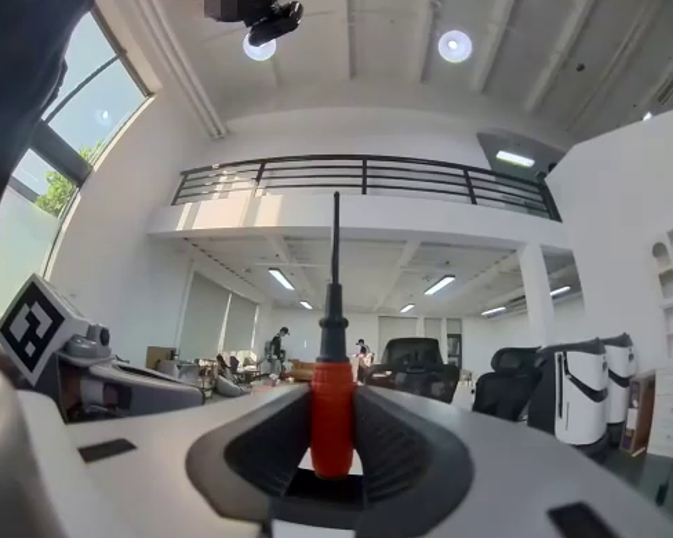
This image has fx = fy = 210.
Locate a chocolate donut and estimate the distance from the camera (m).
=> chocolate donut not visible
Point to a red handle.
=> [330, 414]
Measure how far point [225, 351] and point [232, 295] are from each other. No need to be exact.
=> approx. 1.5 m
